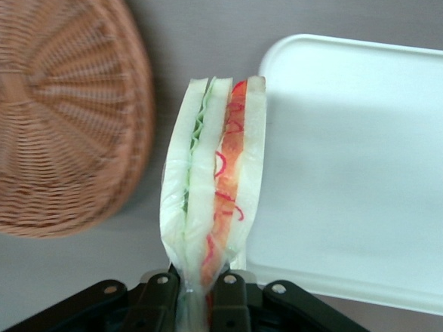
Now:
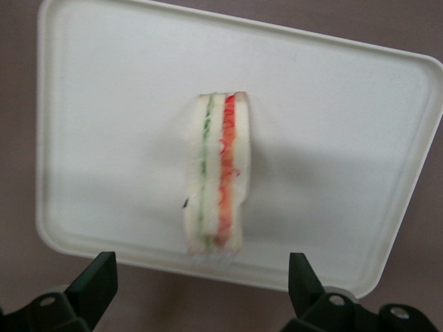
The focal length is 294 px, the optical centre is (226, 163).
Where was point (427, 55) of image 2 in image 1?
out of view
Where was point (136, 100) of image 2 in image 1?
[345, 142]
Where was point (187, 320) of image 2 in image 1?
out of view
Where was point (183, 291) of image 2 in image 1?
[363, 316]
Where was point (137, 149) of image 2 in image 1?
[339, 189]
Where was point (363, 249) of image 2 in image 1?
out of view
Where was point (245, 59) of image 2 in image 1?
out of view
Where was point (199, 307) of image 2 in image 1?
[378, 330]
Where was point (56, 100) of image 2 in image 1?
hidden
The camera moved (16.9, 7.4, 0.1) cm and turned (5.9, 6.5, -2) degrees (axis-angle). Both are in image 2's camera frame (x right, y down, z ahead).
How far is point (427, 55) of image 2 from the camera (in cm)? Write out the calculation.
Same point in image 1: out of view, so can't triangulate
Depth ≈ 27.0 cm
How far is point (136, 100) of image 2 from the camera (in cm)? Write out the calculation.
Same point in image 1: (345, 142)
Lens distortion: small
Corrected for the turn = (345, 142) rotated by (-5.9, -6.5, 2) degrees = (308, 176)
Disparity in x = 308 − 136 = 172 px
Pixels from centre = 308 − 226 = 82 px
Depth = (focal length × move right − pixels from centre × move ahead) / disparity = (294 × 16.9 − 82 × 0.1) / 172 = (4968.6 − 8.2) / 172 = 4960.4 / 172 = 28.8 cm
